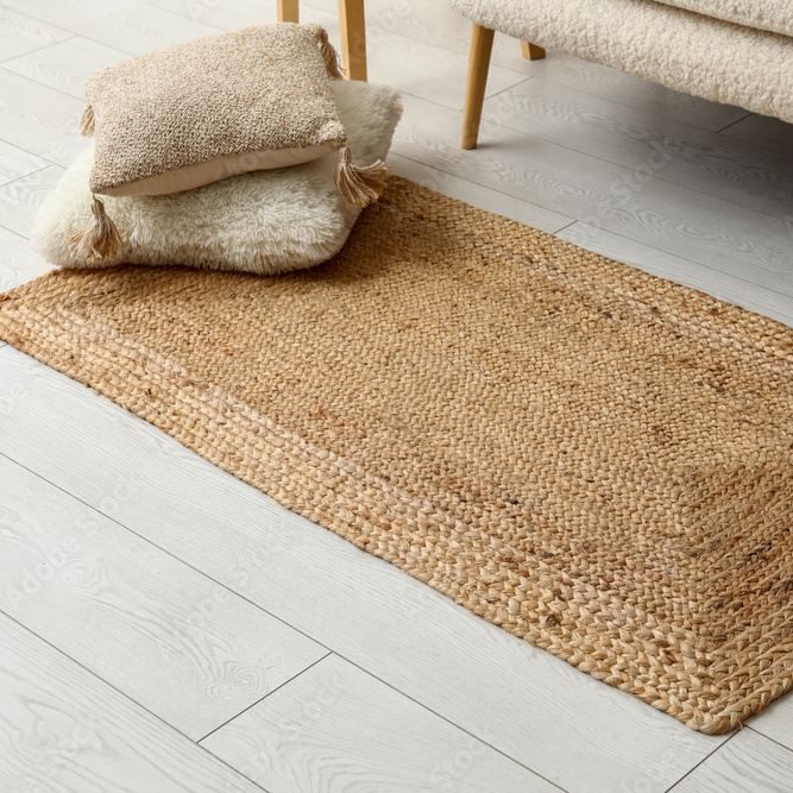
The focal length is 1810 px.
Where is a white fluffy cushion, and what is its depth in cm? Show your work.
Pixel: (232, 206)
Opposite edges: (43, 252), (385, 156)
Apparent size = √((385 − 43)² + (252 − 156)²) = 355 px
Physical size ≈ 43.0 cm
Depth = focal length × physical size ÷ apparent size = 1810 × 43.0 ÷ 355 = 219.2 cm
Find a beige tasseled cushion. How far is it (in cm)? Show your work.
Pixel: (215, 120)
Opposite edges: (94, 153), (339, 80)
Apparent size = √((339 − 94)² + (153 − 80)²) = 256 px
Physical size ≈ 30.8 cm
Depth = focal length × physical size ÷ apparent size = 1810 × 30.8 ÷ 256 = 217.8 cm
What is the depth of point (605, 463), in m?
1.925
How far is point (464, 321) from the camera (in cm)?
214.1
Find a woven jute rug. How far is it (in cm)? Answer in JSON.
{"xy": [561, 438], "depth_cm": 196.0}
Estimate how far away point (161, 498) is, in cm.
188.9
